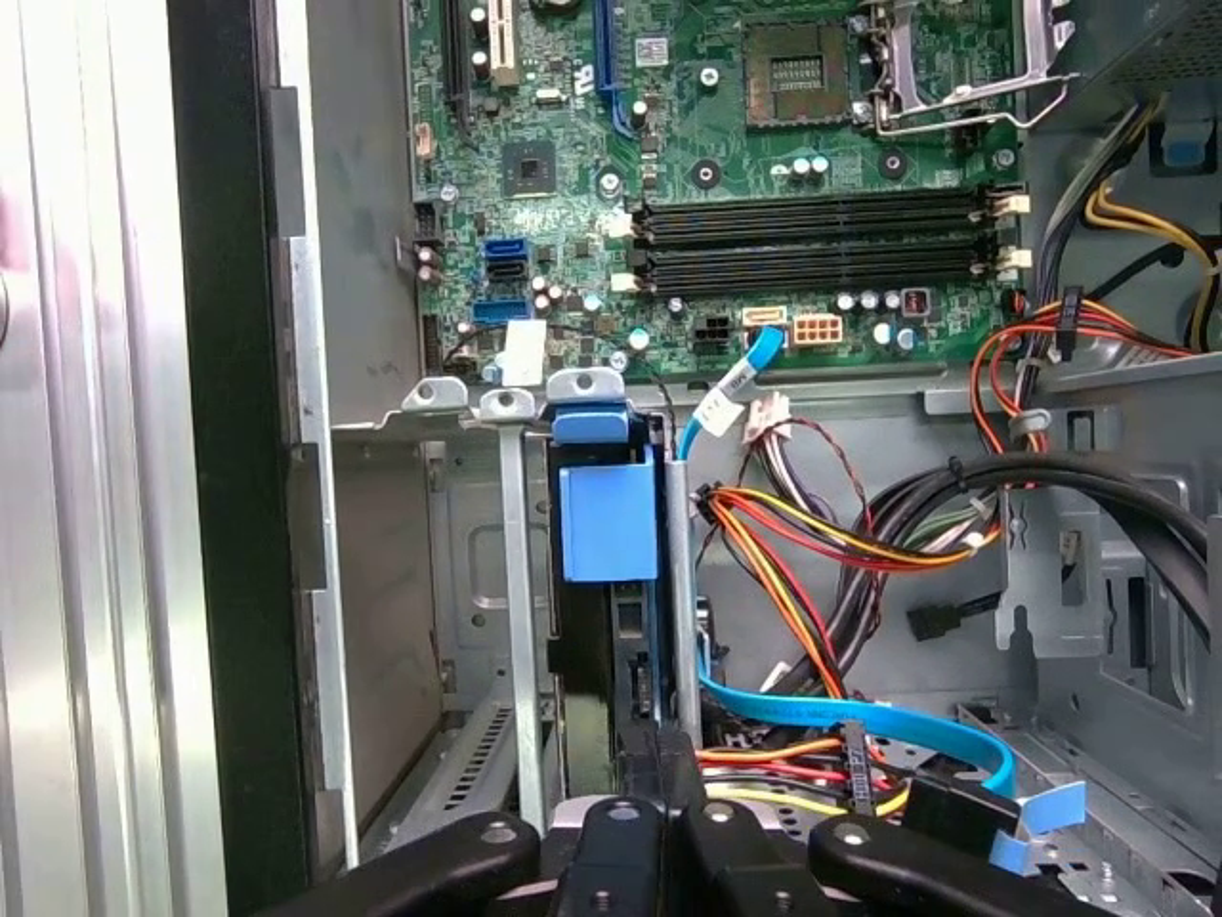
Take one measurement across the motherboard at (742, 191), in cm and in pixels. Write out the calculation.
Real size ≈ 23.9 cm
Opposite edges: (415, 191), (1018, 191)
Apparent size = 1018 - 415 = 603 px
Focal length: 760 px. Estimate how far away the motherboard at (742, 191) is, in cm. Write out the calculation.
Distance from the camera = focal length × real size / apparent size = 760 × 23.9 / 603 = 30.1 cm
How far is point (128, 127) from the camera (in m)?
0.33
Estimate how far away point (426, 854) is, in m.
0.10
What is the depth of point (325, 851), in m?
0.16
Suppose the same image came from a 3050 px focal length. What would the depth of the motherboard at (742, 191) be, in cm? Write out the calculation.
Distance from the camera = focal length × real size / apparent size = 3050 × 23.9 / 603 = 120.9 cm
